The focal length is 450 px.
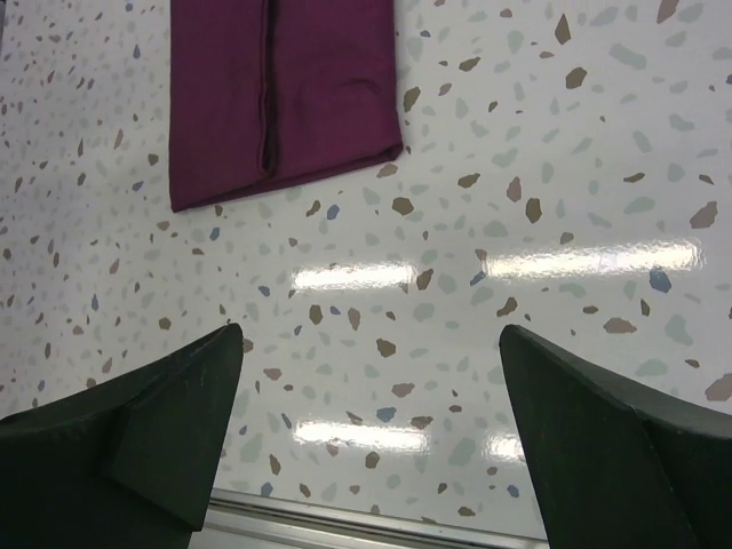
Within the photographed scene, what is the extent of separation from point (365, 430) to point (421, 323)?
10.8cm

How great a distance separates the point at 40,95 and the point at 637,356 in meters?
0.821

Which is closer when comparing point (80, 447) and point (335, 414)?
point (80, 447)

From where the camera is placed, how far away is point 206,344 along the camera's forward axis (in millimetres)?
122

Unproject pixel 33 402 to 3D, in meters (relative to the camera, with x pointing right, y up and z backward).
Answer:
(-0.445, -0.157, -0.580)

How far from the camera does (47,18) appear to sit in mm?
666

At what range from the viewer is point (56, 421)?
7.0cm

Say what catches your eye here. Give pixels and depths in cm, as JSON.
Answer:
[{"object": "wrap", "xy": [279, 92], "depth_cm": 44.9}]

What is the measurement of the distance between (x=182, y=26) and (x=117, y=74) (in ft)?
0.433

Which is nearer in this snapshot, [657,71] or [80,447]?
[80,447]

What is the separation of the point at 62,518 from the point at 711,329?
0.368m

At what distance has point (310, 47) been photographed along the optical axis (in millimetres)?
438

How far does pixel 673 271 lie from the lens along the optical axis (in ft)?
1.046

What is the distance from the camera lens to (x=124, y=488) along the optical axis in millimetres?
80

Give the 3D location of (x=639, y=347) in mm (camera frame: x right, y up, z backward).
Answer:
(191, -47, -321)

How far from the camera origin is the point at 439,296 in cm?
38.4

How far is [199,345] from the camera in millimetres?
121

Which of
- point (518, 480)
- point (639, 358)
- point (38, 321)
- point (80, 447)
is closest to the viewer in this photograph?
point (80, 447)
